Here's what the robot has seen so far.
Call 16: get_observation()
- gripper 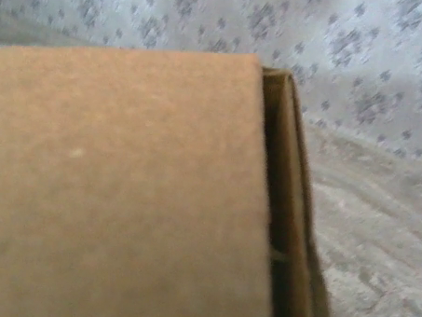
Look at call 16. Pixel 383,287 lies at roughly 12 in from the camera.
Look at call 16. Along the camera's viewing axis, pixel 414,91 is 18 in out.
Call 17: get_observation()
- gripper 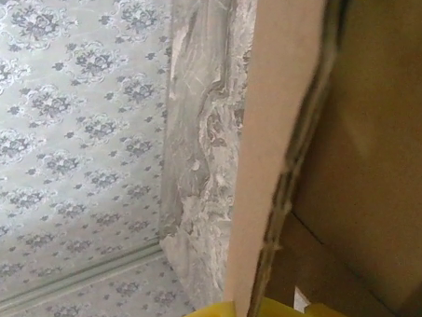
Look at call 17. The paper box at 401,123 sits 8 in from the camera.
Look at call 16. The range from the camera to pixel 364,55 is 18 in.
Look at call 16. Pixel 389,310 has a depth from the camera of 11 in.
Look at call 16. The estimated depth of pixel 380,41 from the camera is 17 in.
